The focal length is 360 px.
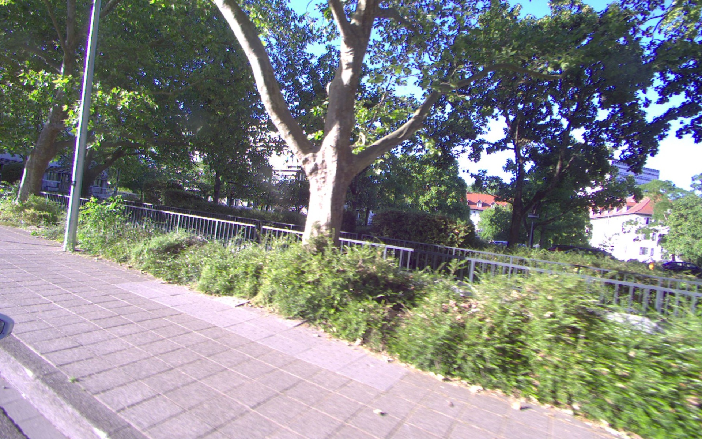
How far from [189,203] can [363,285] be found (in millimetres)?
15172

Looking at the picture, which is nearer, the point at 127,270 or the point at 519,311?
the point at 519,311

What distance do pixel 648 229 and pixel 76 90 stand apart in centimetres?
7787

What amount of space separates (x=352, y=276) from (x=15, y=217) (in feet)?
37.4

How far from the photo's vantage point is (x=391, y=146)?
596 centimetres

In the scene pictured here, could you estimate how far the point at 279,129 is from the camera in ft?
18.0

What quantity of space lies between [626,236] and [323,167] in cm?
9550

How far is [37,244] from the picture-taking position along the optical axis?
7.73 metres

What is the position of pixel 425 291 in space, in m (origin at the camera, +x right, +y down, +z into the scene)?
(0.98, 0.81, 4.90)

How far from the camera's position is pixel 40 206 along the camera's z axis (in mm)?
10998

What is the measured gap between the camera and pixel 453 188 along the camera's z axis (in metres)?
51.4

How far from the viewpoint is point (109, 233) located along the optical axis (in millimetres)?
7810

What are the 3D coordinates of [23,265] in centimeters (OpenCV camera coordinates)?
(-530, 56, 582)

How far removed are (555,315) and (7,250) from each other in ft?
29.9

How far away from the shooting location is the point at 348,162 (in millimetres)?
5525

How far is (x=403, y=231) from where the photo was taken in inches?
465

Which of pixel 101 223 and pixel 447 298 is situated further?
pixel 101 223

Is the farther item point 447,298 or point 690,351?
point 447,298

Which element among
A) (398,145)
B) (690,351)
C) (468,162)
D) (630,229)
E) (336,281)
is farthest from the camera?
(630,229)

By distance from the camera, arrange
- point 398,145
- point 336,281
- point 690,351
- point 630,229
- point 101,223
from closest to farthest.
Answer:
point 690,351 → point 336,281 → point 398,145 → point 101,223 → point 630,229

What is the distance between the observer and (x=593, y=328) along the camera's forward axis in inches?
140

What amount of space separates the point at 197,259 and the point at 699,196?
71859 millimetres

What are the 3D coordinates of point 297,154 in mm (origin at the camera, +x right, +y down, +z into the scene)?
(-846, -1106, 5544)
